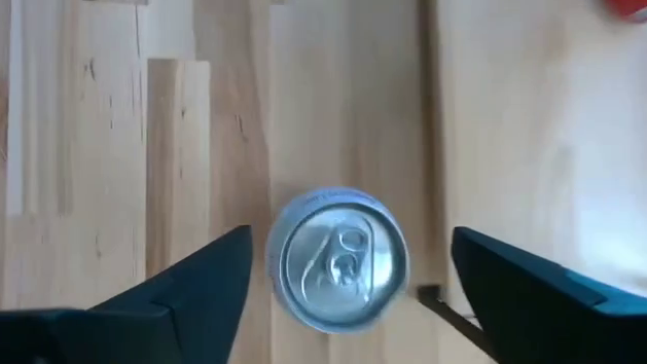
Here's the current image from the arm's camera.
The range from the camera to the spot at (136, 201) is 23.9 cm.
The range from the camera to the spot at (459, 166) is 22.9 cm.
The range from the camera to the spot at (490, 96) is 23.4 cm.
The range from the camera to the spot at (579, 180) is 24.1 cm.
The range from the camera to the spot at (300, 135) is 25.9 cm.
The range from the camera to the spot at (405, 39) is 27.5 cm.
